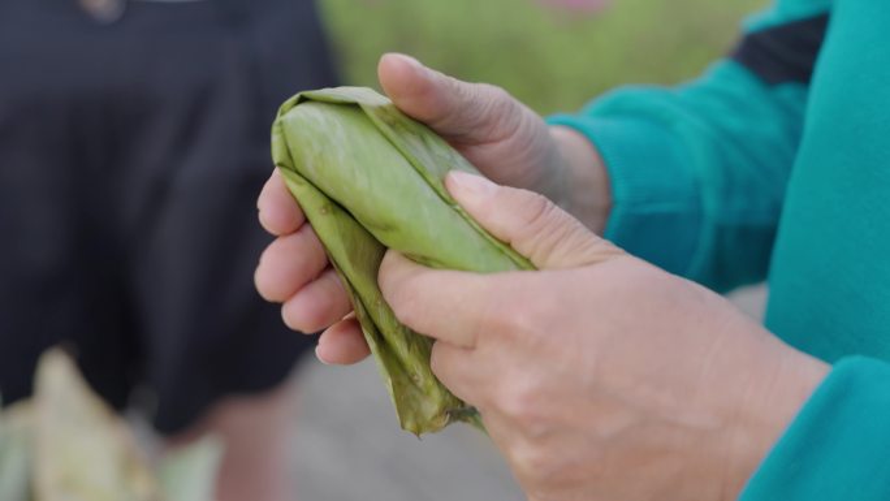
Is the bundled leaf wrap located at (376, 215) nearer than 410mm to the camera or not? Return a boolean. False
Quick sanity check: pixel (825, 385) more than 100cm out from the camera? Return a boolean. False
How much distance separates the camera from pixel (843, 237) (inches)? ~22.1in.
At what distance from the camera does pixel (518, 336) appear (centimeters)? ~49.1cm.
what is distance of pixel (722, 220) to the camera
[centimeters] ~68.4cm.
